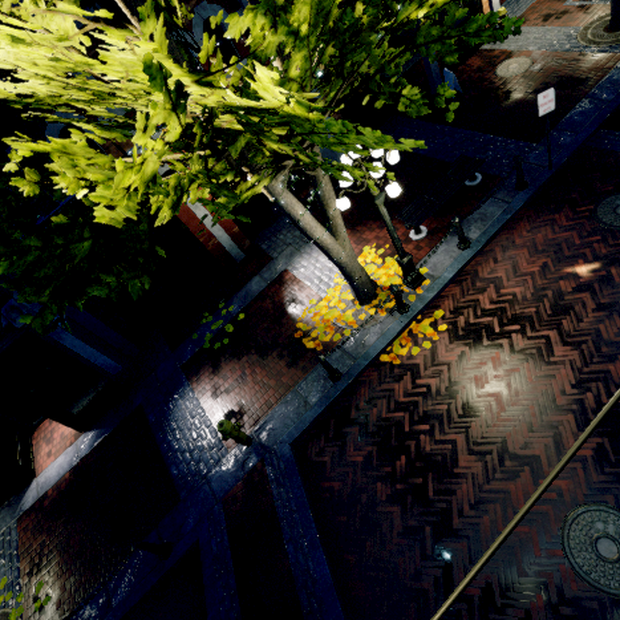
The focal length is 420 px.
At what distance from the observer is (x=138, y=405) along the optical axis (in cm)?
1104

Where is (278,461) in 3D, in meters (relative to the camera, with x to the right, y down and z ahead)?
(-0.59, 2.83, 8.38)

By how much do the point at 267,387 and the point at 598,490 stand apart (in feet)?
20.0

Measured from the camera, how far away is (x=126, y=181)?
288 centimetres

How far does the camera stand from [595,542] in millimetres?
5776

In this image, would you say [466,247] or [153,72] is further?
[466,247]

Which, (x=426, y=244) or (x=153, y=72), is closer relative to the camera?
(x=153, y=72)

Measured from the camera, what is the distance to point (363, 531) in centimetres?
717

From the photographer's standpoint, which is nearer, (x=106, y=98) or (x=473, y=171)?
(x=106, y=98)

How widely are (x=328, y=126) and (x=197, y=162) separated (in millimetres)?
1363

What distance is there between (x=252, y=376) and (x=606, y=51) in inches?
494

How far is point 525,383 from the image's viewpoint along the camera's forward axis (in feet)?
23.8

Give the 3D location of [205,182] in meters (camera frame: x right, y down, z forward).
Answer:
(-0.98, -1.21, 3.91)

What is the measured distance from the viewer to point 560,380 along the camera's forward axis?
7008 millimetres

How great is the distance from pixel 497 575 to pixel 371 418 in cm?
297

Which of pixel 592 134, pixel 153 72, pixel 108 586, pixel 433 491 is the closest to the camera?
pixel 153 72

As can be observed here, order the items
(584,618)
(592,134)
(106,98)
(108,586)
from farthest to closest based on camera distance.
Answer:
(592,134) → (108,586) → (584,618) → (106,98)

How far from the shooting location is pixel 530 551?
19.9 ft

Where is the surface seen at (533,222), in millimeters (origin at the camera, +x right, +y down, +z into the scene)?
(4817, -1920, 8913)

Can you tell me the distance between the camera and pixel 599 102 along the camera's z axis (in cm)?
974

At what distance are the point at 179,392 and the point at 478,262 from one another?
759 cm

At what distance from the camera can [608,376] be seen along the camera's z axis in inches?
265

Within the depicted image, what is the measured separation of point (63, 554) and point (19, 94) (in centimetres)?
943
